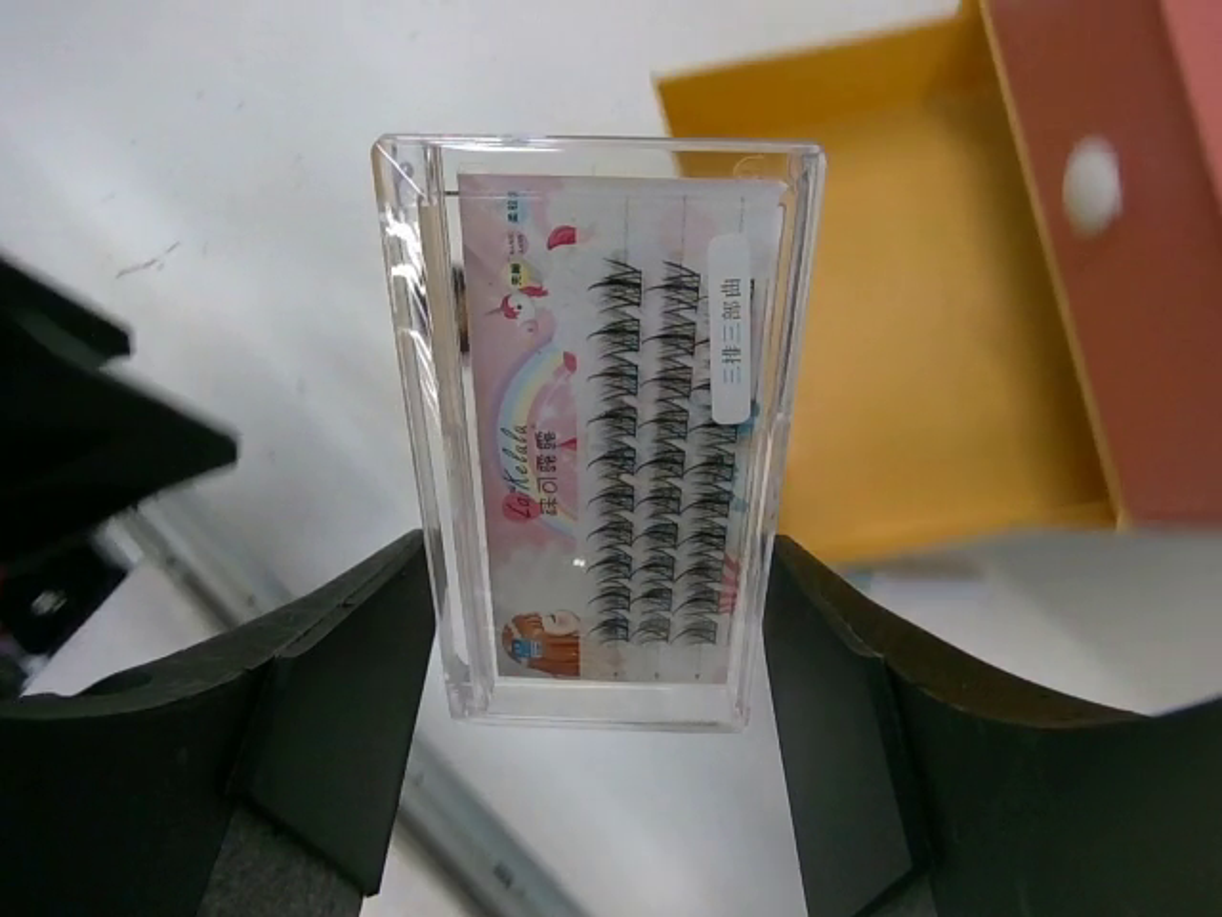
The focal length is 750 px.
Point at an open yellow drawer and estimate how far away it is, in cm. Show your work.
Location: (917, 344)
Endpoints: (817, 48), (948, 535)
Span in the image = √((948 - 817)² + (535 - 48)²) = 504 px
Physical span ≈ 18.8 cm
Depth = focal length × physical span / span in the image = 750 × 18.8 / 504 = 28.0 cm
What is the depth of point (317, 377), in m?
0.412
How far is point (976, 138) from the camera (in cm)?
30.3
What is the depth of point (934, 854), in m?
0.065
